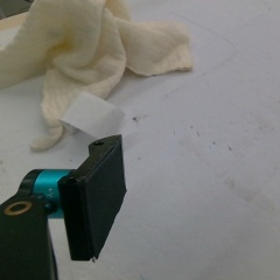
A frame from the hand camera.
Depth to the towel at (x=91, y=47), please. (Unit: cm)
Answer:
about 24.6 centimetres
What distance is the surface at (x=5, y=68) from the camera at, in cm?
Answer:
about 26.8 centimetres
Let me check the distance from the towel at (x=91, y=47) to the surface at (x=104, y=250). (Unit: cm)
Answer:
about 17.8 centimetres
Relative to the camera, is the surface at (x=12, y=132) farther off than the surface at (x=104, y=250)? (yes/no)
Answer:
yes
